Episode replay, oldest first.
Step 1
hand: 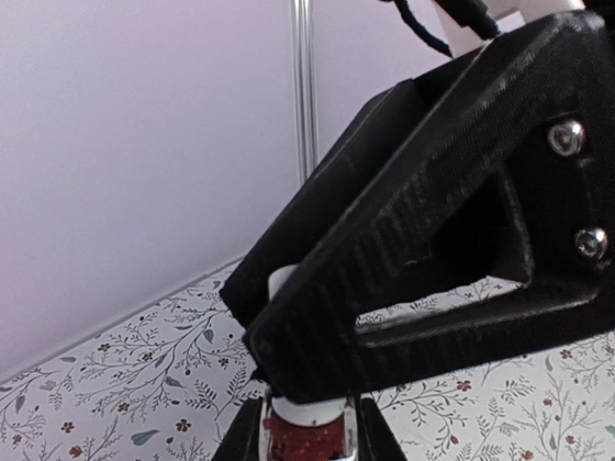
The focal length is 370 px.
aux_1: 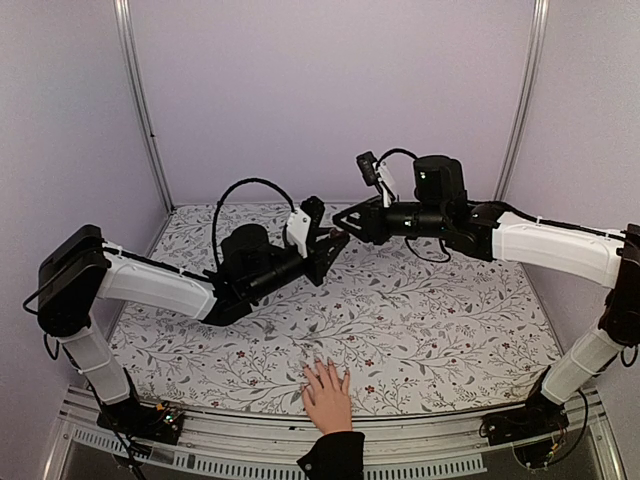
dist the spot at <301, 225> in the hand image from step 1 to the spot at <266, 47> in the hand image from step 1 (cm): 68.3
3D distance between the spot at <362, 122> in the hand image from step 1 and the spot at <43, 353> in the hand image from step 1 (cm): 56.8
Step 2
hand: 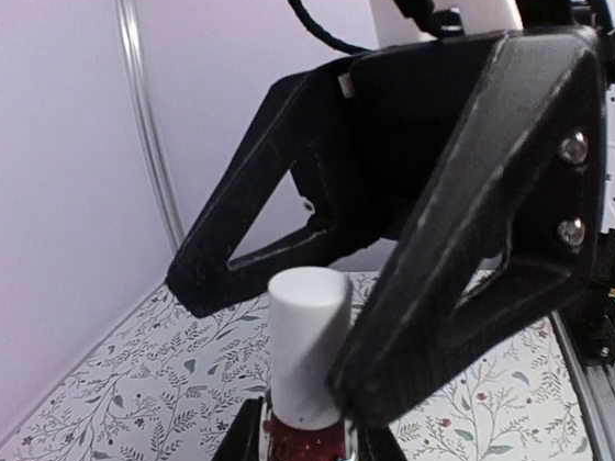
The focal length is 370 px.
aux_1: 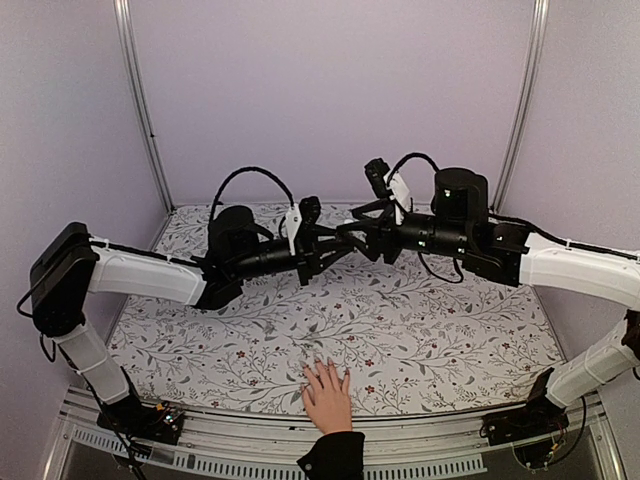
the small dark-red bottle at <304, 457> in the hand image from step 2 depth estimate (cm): 6.6
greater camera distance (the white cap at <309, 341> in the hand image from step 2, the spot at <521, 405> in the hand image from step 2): spot at <521, 405> in the hand image from step 2
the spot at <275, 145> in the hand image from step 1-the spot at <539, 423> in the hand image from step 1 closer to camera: spot at <539, 423> in the hand image from step 1
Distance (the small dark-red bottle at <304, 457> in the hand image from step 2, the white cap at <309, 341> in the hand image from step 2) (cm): 2.7
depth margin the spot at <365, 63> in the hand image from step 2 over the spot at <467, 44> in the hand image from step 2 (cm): 2.5
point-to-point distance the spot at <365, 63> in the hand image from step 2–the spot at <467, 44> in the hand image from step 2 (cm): 3.4
